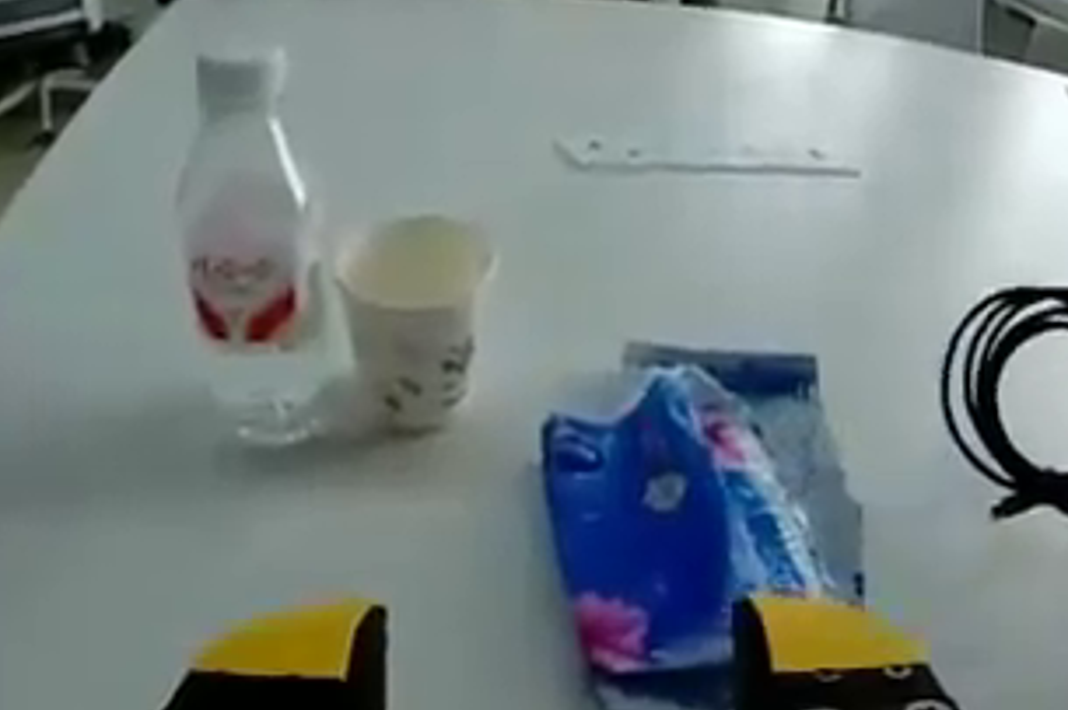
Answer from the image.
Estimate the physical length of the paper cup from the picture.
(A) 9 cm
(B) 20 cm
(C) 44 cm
A

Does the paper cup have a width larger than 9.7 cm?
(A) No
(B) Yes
A

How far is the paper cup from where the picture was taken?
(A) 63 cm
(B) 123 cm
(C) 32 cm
C

